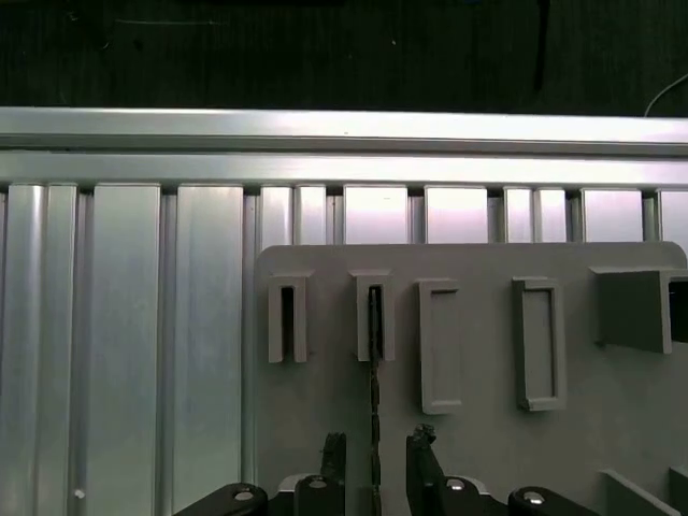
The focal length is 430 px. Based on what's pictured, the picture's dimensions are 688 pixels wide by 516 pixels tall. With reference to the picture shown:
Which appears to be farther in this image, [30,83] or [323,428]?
[30,83]

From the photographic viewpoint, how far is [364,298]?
176 millimetres

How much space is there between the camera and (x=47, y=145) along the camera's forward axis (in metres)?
0.20

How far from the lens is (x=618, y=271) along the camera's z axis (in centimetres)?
20.3

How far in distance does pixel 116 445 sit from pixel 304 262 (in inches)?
4.77

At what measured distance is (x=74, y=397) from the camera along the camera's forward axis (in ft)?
0.64

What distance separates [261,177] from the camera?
20.3 cm

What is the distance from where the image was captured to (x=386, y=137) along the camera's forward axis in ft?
0.67

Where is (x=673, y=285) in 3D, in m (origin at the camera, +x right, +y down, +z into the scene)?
(0.152, 0.010, 0.193)

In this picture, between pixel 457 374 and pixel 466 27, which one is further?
pixel 466 27

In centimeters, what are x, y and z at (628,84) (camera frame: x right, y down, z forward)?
(72.5, -45.5, 106.8)

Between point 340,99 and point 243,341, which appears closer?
point 243,341

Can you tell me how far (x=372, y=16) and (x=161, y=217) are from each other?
101.5cm

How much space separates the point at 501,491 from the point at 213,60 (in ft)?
3.48

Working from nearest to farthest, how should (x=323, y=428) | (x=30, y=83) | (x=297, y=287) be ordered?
(x=297, y=287), (x=323, y=428), (x=30, y=83)

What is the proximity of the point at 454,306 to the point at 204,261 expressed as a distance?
116mm

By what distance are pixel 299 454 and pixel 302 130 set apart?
15.1cm

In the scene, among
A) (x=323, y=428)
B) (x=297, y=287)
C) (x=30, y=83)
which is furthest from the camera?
(x=30, y=83)

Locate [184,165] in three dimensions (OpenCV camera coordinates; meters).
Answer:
(-0.075, -0.047, 0.201)

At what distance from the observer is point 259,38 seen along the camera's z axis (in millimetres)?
1002

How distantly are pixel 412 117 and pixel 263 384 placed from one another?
0.14 m

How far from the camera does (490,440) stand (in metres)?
0.20

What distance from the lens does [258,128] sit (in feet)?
0.66
